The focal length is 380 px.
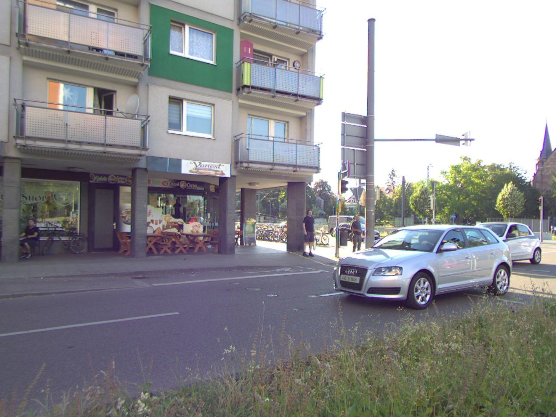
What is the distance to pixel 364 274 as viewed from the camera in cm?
685

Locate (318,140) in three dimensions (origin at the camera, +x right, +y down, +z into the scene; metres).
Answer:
(1.73, -2.81, 16.30)

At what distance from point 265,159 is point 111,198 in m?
6.55

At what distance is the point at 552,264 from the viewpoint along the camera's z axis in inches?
522

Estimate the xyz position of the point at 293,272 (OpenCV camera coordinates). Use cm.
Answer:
(42, 173, 1060)

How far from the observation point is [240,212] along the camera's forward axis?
21109mm

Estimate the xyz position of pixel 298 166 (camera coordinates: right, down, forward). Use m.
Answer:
(0.87, -1.70, 15.82)

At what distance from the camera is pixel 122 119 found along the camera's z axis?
11.9m

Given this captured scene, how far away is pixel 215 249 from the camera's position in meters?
15.6

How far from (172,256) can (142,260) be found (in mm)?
1323

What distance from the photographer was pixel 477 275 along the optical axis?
7505mm

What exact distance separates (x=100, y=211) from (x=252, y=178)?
6.56 meters

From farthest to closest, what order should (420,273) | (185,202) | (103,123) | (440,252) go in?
(185,202)
(103,123)
(440,252)
(420,273)

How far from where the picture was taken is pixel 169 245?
53.2ft

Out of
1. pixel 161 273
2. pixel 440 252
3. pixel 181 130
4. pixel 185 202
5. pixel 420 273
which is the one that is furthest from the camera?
pixel 185 202

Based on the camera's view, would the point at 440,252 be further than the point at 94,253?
No

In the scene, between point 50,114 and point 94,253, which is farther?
point 94,253

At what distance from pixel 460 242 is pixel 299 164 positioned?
934 centimetres

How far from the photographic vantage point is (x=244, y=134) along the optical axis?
633 inches

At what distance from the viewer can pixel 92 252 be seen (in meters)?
13.6

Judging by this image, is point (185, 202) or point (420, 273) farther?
point (185, 202)

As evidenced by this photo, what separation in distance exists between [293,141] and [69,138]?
27.0ft

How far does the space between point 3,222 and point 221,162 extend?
24.3 feet
